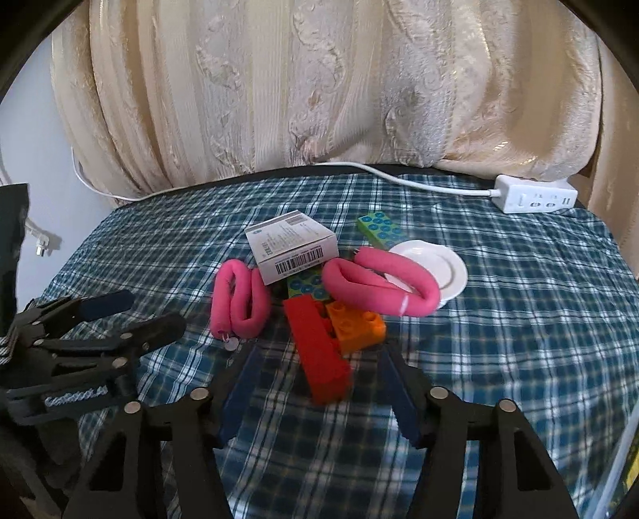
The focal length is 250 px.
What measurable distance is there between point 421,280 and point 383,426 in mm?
91

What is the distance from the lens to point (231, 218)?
309 millimetres

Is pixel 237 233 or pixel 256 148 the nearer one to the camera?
pixel 237 233

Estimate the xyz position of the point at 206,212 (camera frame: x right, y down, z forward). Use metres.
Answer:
(-0.181, -0.109, 0.349)

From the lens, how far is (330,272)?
167mm

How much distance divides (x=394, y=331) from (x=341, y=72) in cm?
34.7

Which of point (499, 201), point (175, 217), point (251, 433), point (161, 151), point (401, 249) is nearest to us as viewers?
point (251, 433)

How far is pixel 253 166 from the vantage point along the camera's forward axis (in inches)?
16.62

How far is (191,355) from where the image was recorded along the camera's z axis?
0.169m

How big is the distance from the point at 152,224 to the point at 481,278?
0.498m

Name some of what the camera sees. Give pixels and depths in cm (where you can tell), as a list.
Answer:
- white medicine box (292, 248): 17.7 cm
- red brick (316, 347): 13.0 cm
- clear container (623, 459)
- orange brick (356, 325): 15.0 cm
- small white plate (439, 268): 17.1 cm
- white power strip (535, 198)

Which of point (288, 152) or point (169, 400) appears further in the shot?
point (288, 152)

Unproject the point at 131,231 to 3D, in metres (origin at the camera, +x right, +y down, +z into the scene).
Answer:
(-0.377, -0.098, 0.376)

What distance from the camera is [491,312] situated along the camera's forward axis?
158 mm

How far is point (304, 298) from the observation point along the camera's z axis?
0.513 ft

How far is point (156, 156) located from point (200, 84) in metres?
0.224

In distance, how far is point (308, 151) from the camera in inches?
14.76

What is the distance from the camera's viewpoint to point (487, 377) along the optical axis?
12.5 cm
